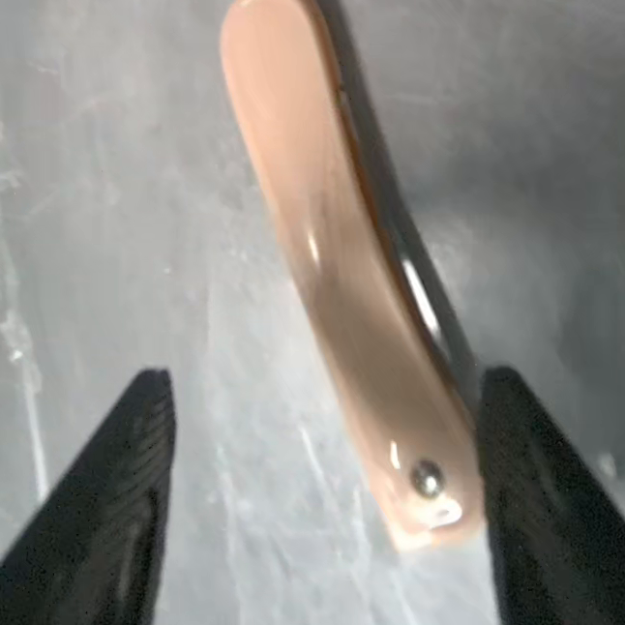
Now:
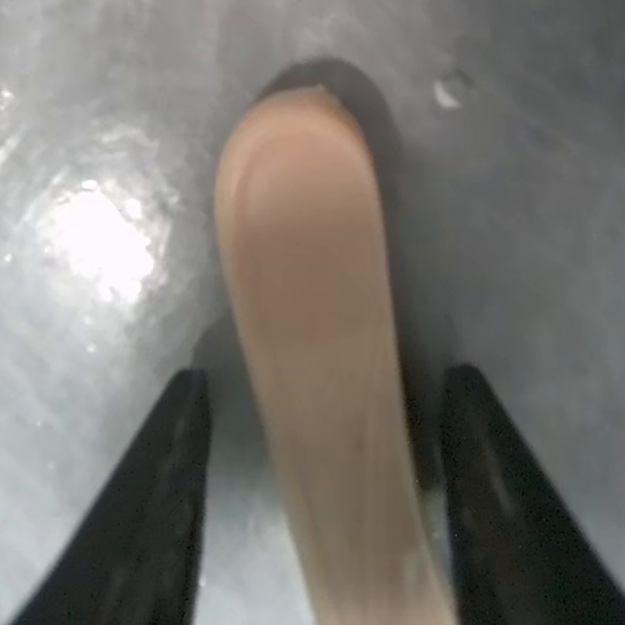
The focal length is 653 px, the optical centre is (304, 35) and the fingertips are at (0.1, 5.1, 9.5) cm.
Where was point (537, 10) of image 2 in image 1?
out of view
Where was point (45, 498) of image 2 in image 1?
[166, 282]
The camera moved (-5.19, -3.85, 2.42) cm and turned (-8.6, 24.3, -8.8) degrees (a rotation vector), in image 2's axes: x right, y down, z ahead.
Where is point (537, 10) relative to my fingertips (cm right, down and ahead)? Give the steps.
Same point in image 1: out of view, so can't triangulate
Depth by eye ≈ 8.5 cm
Right of the camera = (x − centre x) × depth ÷ focal length = (537 − 304) × 8.5 ÷ 653 = 3.0 cm
Down from the camera = (y − centre y) × depth ÷ focal length = (10 − 35) × 8.5 ÷ 653 = -0.3 cm
Offset = (right, down, depth) − fingertips = (3.0, -0.3, 8.5) − (0.1, 5.1, 9.5) = (2.9, -5.4, -1.0) cm
Between the fingers? no
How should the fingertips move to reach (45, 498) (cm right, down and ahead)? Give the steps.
Same point in image 1: (166, 282)
Lens distortion: small
With the camera's turn undone = (166, 282) rotated by (8.6, -24.3, 8.8) degrees = (-196, 164)
Shift in y = 164 − 498 = -334 px
Pixels from centre = 164 − 35 = 129 px
Depth = (focal length × move down − pixels from centre × move ahead) ÷ shift = (653 × (-3.85) − 129 × 2.42) ÷ (-334) = (-2514.05 − 312.18) ÷ (-334) = -2826.23 ÷ (-334) = 8.5 cm
Right of the camera ≈ -3.4 cm
Down from the camera ≈ 5.6 cm
Offset = (right, down, depth) − fingertips = (-3.4, 5.6, 8.5) − (0.1, 5.1, 9.5) = (-3.5, 0.5, -1.0) cm
Between the fingers? maybe
